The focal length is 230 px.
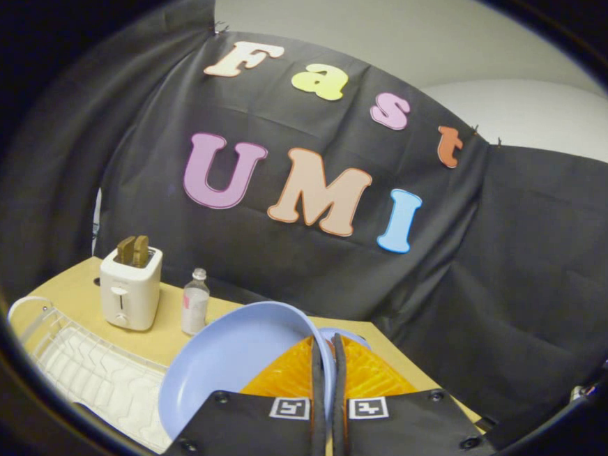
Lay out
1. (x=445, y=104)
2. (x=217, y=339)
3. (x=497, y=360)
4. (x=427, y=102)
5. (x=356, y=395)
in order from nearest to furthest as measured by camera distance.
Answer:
(x=356, y=395), (x=217, y=339), (x=497, y=360), (x=427, y=102), (x=445, y=104)

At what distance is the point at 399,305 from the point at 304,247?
0.567 m

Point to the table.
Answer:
[75, 279]

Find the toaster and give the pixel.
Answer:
(130, 289)

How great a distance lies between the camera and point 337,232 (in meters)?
0.892

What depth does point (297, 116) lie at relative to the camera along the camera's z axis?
0.851 m

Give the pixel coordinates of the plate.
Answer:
(229, 362)

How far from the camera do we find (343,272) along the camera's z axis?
901 millimetres

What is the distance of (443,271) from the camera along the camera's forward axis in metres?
1.032

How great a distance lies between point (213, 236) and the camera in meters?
0.821

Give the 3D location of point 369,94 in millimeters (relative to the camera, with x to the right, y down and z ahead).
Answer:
(298, -775, 917)

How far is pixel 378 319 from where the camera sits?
93.4cm

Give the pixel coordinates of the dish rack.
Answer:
[90,376]

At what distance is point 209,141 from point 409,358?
1549 mm

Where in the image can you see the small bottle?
(195, 302)

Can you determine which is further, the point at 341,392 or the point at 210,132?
the point at 210,132

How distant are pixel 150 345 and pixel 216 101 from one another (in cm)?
100.7

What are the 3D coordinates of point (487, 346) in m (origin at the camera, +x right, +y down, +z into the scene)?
(0.836, 0.621, 0.653)

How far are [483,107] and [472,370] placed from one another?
235.0 centimetres

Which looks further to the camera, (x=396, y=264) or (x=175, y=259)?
(x=396, y=264)

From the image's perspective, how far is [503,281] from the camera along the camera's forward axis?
75.3cm

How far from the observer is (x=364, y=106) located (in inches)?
35.84
